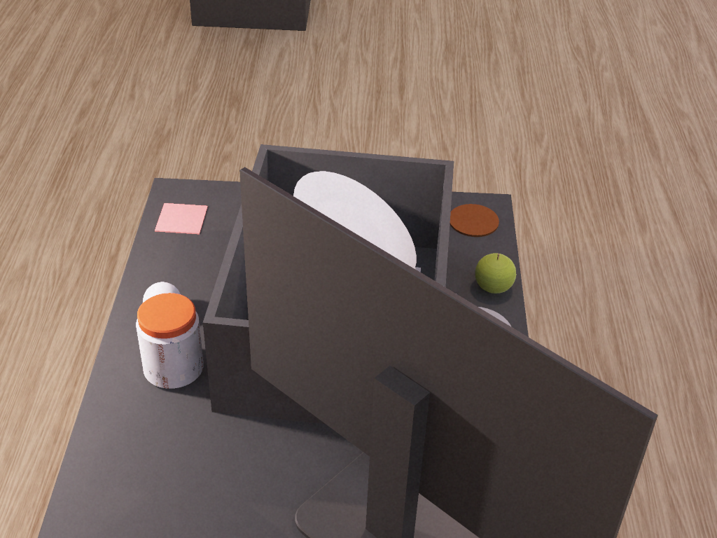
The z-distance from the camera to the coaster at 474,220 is 5.6 feet.
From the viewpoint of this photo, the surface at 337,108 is 11.3 feet away.
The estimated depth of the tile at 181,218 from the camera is 5.6 feet.
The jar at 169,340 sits 4.4 feet from the camera.
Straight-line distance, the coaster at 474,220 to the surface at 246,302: 1.4 feet.
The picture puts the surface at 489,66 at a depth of 12.1 feet.
